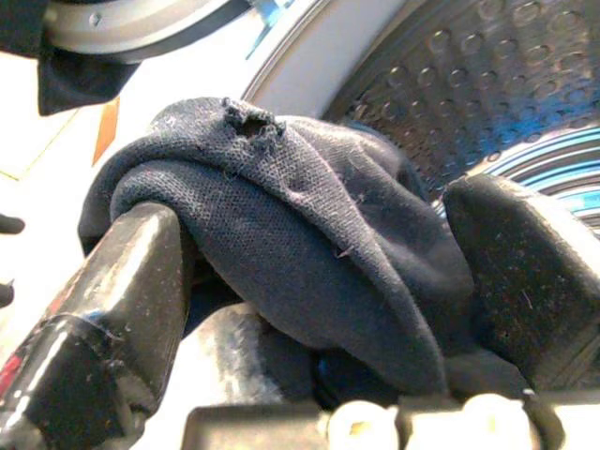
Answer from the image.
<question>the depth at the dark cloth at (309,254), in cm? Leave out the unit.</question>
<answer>8.4</answer>
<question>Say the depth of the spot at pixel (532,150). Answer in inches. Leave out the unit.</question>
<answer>19.9</answer>
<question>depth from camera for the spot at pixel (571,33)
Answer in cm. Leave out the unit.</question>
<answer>31.2</answer>
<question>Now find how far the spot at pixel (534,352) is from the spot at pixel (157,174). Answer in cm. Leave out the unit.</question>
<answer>8.2</answer>
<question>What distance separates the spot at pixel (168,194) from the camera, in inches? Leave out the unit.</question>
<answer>3.1</answer>
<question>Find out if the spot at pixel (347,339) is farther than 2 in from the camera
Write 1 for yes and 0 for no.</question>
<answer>1</answer>
